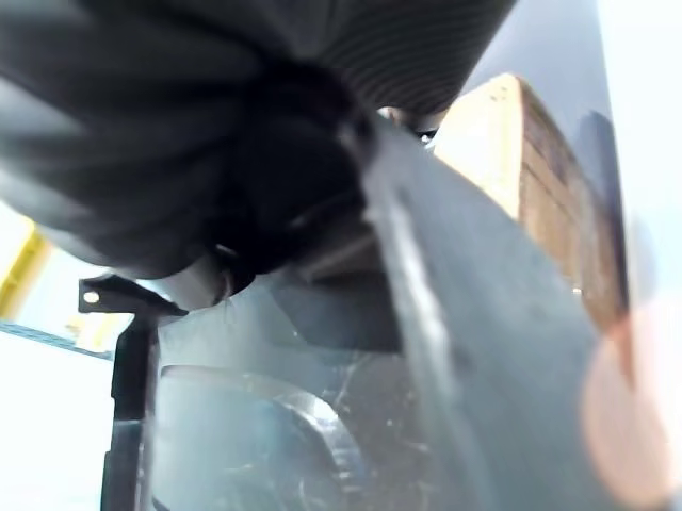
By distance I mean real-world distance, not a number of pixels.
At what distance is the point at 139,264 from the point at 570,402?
0.107 metres

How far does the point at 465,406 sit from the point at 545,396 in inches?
0.81

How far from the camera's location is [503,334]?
0.076 meters

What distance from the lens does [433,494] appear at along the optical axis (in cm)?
13.3

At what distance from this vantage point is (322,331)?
14.5 cm

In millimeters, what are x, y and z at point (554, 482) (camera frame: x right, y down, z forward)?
(49, 45, 71)

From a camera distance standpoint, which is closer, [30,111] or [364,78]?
[30,111]

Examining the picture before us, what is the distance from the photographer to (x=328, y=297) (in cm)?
13.7

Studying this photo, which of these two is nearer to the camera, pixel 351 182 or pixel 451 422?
pixel 451 422

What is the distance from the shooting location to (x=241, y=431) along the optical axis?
0.171 meters

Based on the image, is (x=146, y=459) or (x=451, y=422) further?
(x=146, y=459)

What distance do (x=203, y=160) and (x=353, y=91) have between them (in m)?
0.033

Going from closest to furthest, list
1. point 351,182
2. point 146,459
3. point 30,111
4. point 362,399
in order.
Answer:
point 30,111 < point 351,182 < point 362,399 < point 146,459

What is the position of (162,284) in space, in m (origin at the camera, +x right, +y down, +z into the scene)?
(-0.045, 0.004, 0.093)

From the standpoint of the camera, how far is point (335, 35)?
2.21 inches

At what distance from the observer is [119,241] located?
2.74 inches

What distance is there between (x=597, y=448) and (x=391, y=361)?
0.067 metres

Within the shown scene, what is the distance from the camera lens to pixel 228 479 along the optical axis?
176 mm

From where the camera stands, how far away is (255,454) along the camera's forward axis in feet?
0.548

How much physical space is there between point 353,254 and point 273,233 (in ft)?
0.093

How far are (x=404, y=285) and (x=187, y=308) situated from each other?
0.069m

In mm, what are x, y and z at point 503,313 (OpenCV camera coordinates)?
(40, 9, 77)

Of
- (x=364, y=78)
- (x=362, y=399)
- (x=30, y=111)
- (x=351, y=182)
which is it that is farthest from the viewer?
(x=362, y=399)
